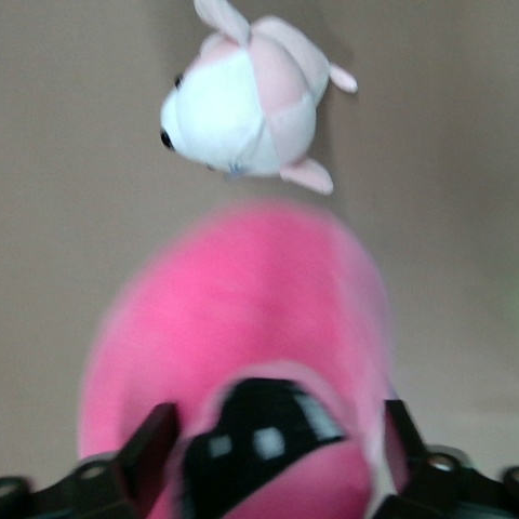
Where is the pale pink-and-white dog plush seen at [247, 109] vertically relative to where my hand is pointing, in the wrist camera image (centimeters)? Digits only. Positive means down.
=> -15
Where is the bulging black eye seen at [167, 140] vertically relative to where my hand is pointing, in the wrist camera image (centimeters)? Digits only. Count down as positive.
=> -13
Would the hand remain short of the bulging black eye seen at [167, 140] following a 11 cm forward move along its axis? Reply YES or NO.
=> YES
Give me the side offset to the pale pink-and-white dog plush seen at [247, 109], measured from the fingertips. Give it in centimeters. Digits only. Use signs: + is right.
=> -3
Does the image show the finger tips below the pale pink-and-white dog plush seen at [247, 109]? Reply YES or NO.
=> YES
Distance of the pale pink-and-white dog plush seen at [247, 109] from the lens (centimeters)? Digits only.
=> 28
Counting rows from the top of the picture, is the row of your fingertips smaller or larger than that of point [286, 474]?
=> smaller
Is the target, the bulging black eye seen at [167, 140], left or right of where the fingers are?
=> left
